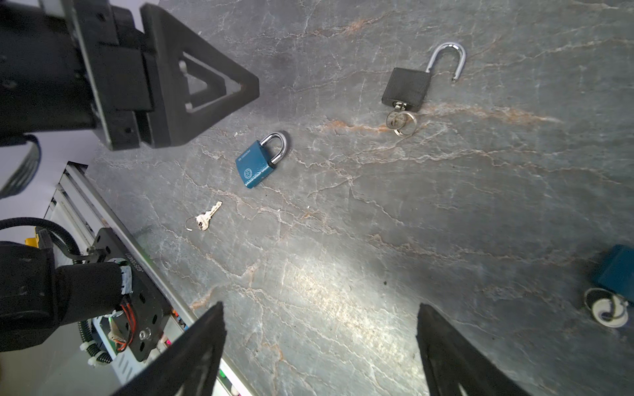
[request] I need to know: is pixel (354, 352) nearer the camera than pixel (219, 188) is? True or false?
[reply] true
[request] I want to know how far pixel (65, 119) is from the camera.
[reply] 115 mm
[request] Give me the range from the camera to pixel (231, 358).
[reply] 224 mm
[request] Which one's further back, pixel (577, 133) or pixel (195, 356)?
[reply] pixel (577, 133)
[request] Report the depth value at pixel (502, 193).
[reply] 157 mm
[request] dist pixel (195, 356) to pixel (65, 119)?
[reply] 130 mm
